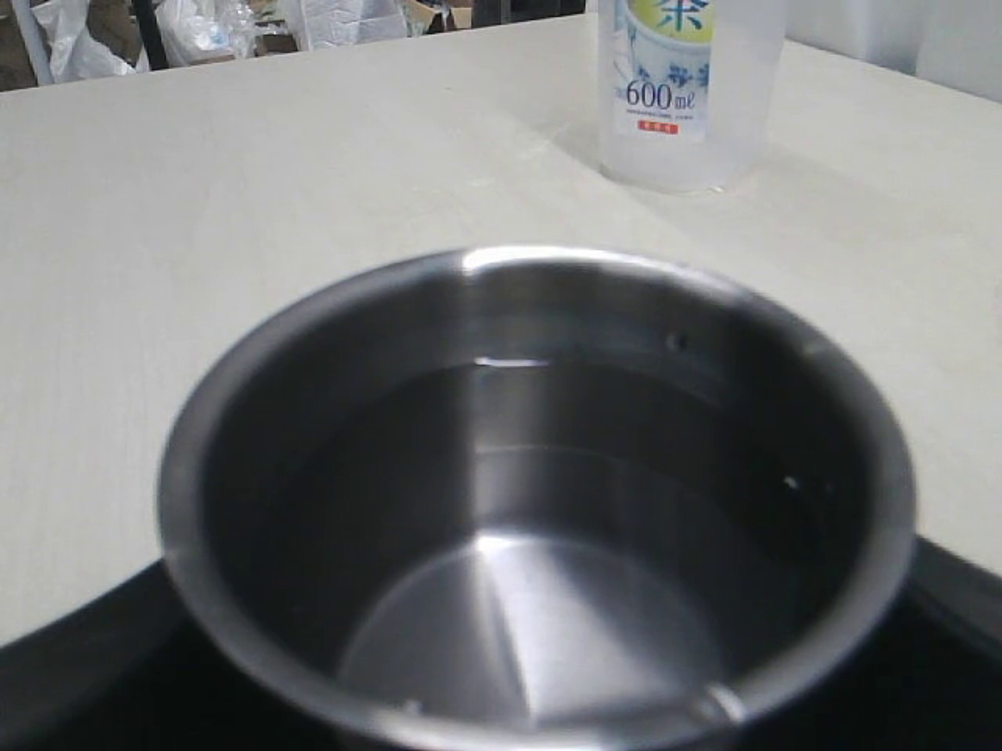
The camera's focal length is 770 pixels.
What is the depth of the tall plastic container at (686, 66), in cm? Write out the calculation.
Physical size ≈ 6.9 cm
Opposite edges: (600, 96), (769, 96)
Apparent size = 769 − 600 = 169 px
Distance = focal length × physical size ÷ apparent size = 770 × 6.9 ÷ 169 = 31.4 cm
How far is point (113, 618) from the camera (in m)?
0.07
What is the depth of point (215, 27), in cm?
330.9
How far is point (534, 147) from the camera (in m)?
0.38
